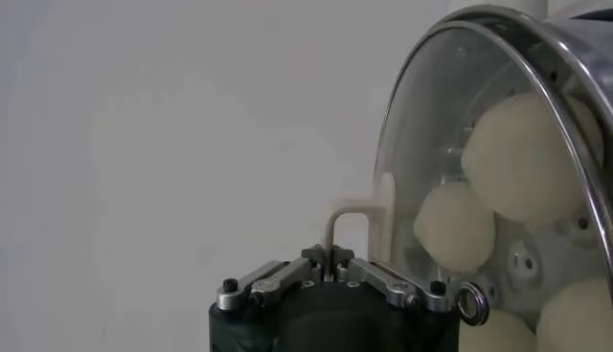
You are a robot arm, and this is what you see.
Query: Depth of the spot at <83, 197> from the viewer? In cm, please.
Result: 46.3
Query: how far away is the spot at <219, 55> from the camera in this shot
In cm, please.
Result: 43.9
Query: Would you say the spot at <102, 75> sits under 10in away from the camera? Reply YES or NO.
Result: NO
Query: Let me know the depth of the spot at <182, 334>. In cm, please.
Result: 50.6
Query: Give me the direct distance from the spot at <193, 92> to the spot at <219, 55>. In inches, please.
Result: 2.5
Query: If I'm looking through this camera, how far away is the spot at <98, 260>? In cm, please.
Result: 47.8
